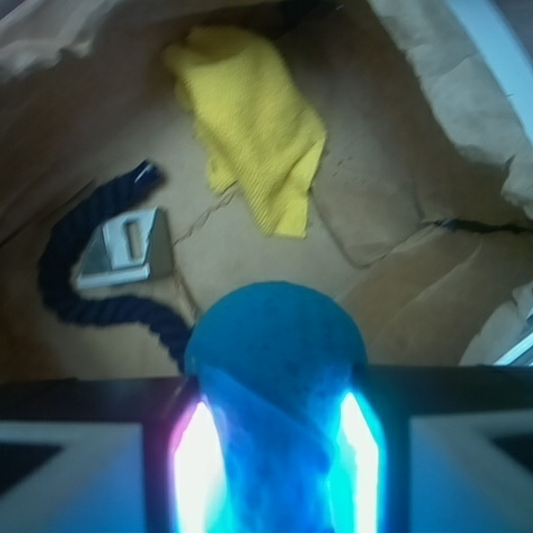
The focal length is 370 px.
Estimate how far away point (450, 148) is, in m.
0.132
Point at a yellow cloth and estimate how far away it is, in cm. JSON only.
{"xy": [250, 128], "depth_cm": 20.0}
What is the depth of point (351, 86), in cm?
23.0
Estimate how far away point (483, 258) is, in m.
0.158
